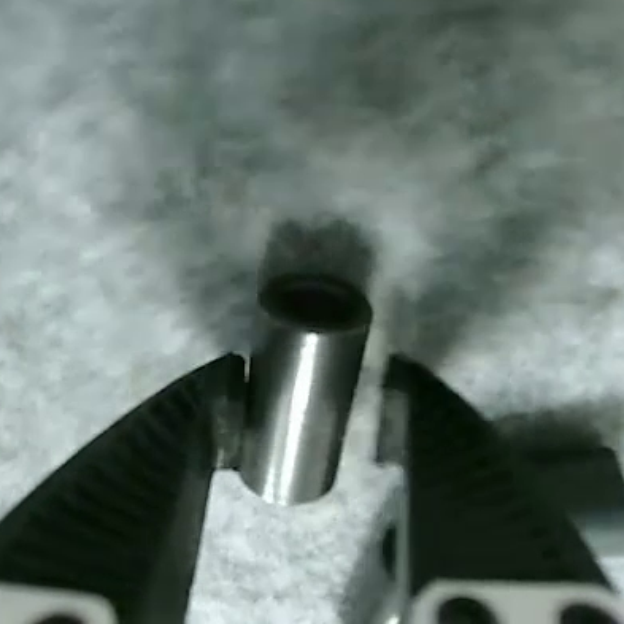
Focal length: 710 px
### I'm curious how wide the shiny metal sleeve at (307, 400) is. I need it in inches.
0.6 in

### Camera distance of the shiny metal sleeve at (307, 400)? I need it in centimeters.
10.3 cm

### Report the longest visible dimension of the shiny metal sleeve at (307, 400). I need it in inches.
1.4 in

